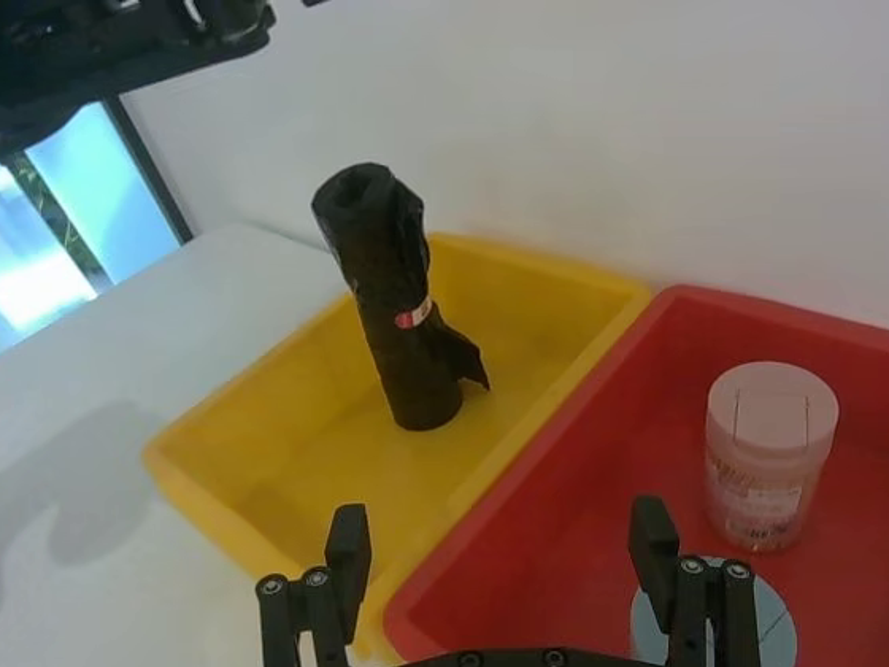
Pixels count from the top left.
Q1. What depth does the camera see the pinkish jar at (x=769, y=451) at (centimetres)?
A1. 24.2 cm

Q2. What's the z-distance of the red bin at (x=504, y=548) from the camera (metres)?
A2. 0.273 m

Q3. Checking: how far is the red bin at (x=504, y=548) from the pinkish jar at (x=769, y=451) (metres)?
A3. 0.115 m

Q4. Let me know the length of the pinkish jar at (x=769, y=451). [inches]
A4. 3.4 in

